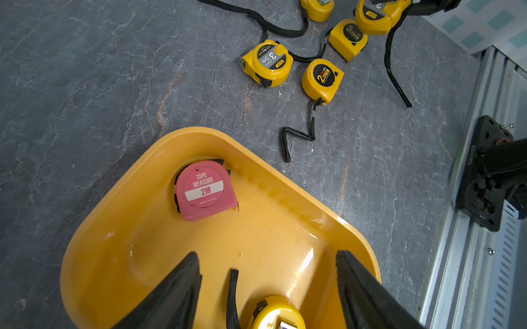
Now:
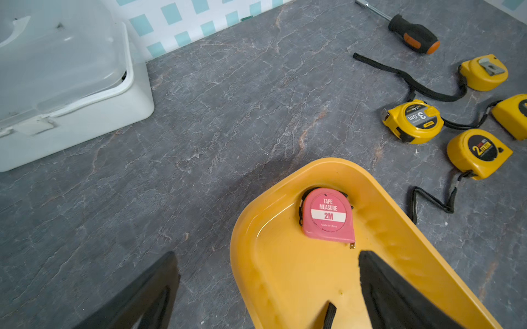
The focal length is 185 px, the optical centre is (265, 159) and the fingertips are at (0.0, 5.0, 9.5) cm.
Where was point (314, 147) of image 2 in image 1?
[178, 119]
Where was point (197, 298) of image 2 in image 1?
out of view
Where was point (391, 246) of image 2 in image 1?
[271, 192]
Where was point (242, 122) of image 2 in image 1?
[64, 116]
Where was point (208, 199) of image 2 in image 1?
[43, 239]
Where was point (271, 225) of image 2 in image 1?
[146, 229]
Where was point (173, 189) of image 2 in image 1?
out of view
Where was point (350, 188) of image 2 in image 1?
[220, 152]
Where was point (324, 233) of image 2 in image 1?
[205, 210]
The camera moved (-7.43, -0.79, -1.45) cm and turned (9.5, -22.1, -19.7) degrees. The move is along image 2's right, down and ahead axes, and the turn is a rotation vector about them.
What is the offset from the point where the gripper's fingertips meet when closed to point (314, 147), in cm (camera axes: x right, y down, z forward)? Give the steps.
In image 1: (178, 119)
Lens distortion: small
With the camera's turn undone = (178, 119) rotated by (-9.5, 22.1, 19.7) degrees = (266, 140)
Disparity in x = 266 − 314 = -48 px
Pixels from centre = 266 − 265 = 1 px
Depth = (focal length × move right − pixels from centre × move ahead) / disparity = (185 × (-7.43) − 1 × (-1.45)) / (-48) = (-1374.55 − (-1.45)) / (-48) = -1373.1 / (-48) = 28.6 cm
Right of the camera ≈ 7.6 cm
Down from the camera ≈ -1.7 cm
Offset = (right, down, depth) − fingertips = (7.6, -1.7, 28.6) − (0.0, 5.0, 9.5) = (7.6, -6.7, 19.1) cm
Between the fingers? no
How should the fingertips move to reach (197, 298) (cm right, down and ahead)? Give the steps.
In image 1: out of view, so can't triangulate
Depth by eye ≈ 21.4 cm
Right of the camera ≈ -8.0 cm
Down from the camera ≈ 15.2 cm
Offset = (right, down, depth) − fingertips = (-8.0, 15.2, 21.4) − (0.0, 5.0, 9.5) = (-8.0, 10.2, 11.9) cm
Between the fingers? no
